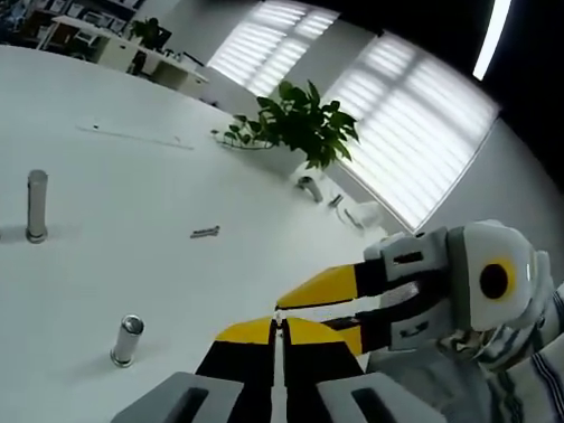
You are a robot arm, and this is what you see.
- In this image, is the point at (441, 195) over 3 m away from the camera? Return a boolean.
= False
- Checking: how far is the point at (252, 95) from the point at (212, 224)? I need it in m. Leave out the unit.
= 3.13
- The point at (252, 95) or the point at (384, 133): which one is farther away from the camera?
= point at (252, 95)
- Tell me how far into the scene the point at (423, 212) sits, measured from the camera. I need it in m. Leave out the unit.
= 2.09
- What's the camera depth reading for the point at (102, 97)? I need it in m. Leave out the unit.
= 0.40
